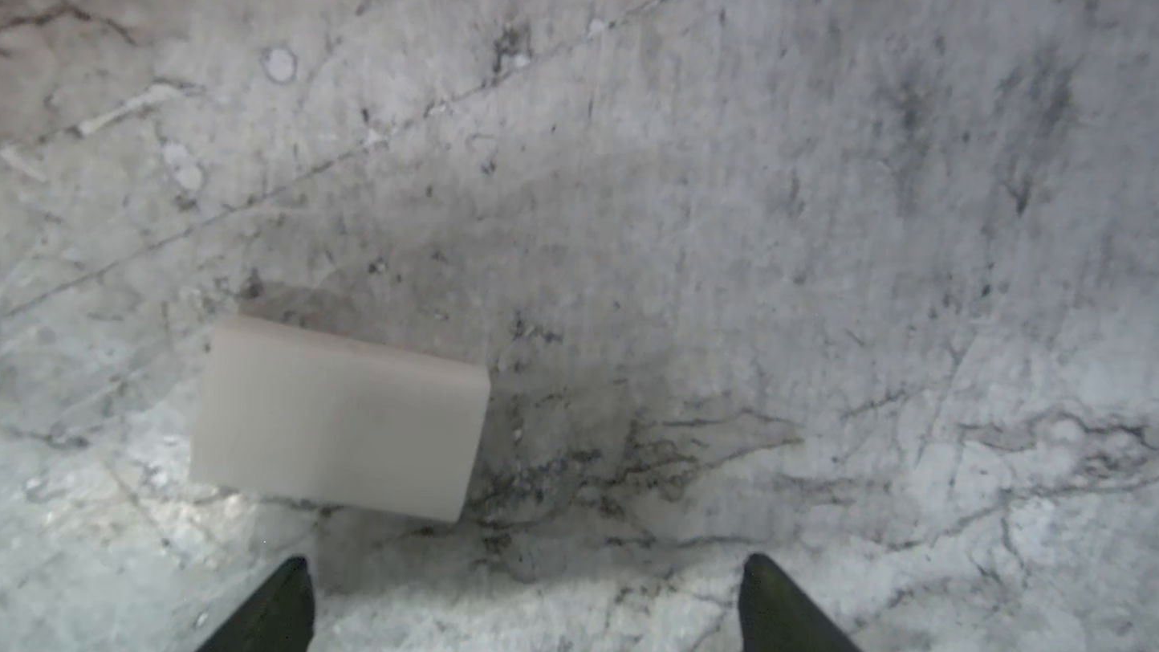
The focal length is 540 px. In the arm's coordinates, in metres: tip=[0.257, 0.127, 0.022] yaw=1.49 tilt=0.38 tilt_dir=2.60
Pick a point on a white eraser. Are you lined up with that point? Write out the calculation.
White eraser: at (332, 418)
Where the gripper would land: (521, 548)
Gap right in the image: about -0.034 m
Gap up in the image: about 0.030 m
Image right, in the arm's axes = (cos(yaw), sin(yaw)) = (cos(1.49), sin(1.49)) = (0.081, 0.997)
Image up, in the arm's axes = (-sin(yaw), cos(yaw)) = (-0.997, 0.081)
Move = gap right * image right + gap up * image up = -0.034 * (0.081, 0.997) + 0.030 * (-0.997, 0.081) = (-0.033, -0.031) m
Goal = tip + move = (0.257, 0.127) + (-0.033, -0.031) = (0.224, 0.096) m
Distance to move = sqrt((-0.033)^2 + (-0.031)^2) = 0.045 m
Lined up (within 0.02 m)? 0.045 >= 0.02, so no
